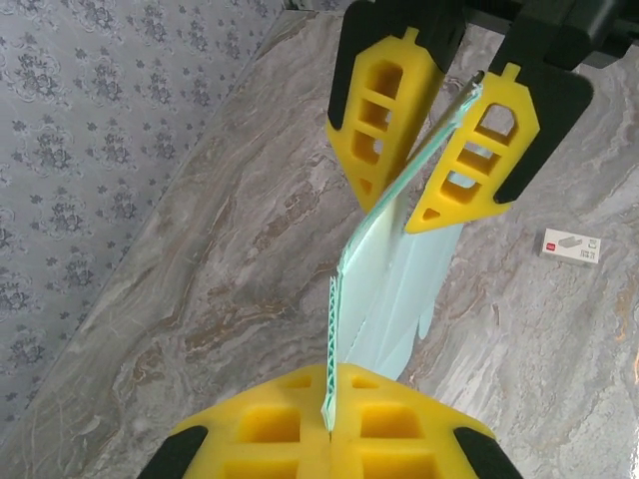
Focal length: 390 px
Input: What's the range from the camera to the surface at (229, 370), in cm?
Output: Its depth is about 47 cm.
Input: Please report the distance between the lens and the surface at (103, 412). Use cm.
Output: I'd estimate 49 cm.
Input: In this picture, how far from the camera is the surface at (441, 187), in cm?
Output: The depth is 13 cm.
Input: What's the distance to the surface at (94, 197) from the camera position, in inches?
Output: I'd say 21 in.
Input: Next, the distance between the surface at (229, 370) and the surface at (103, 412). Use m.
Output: About 0.17 m, straight-line.
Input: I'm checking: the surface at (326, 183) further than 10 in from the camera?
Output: Yes.
